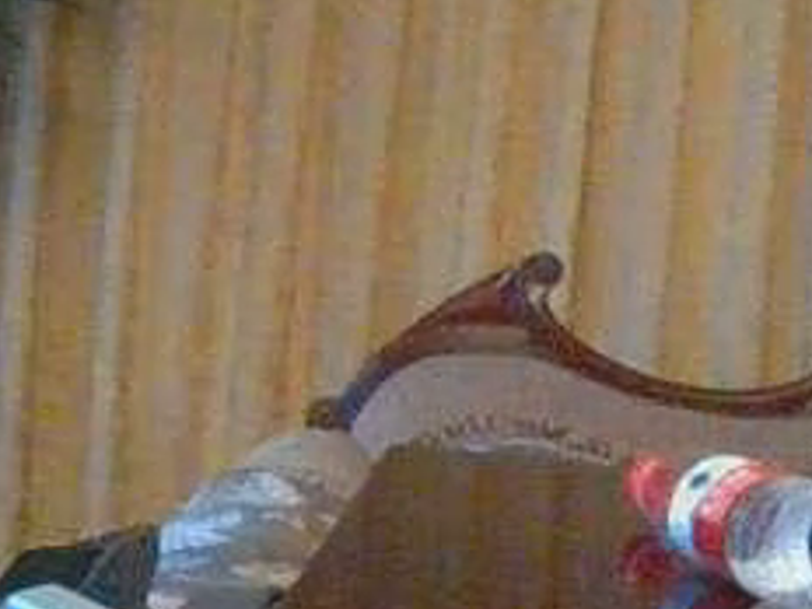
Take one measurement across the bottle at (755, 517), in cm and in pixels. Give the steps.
Actual size ~ 5.9 cm
Endpoints: (734, 578), (774, 466)
Size in pixels = sqrt((774 - 734)**2 + (578 - 466)**2) = 119 px
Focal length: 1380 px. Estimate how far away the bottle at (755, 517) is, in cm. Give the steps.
Depth = focal length * actual size / size in pixels = 1380 * 5.9 / 119 = 68.4 cm
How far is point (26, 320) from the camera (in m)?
2.700
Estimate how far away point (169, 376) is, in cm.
270.0
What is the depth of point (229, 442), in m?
2.684
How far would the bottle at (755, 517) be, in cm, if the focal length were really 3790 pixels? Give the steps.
Depth = focal length * actual size / size in pixels = 3790 * 5.9 / 119 = 187.9 cm
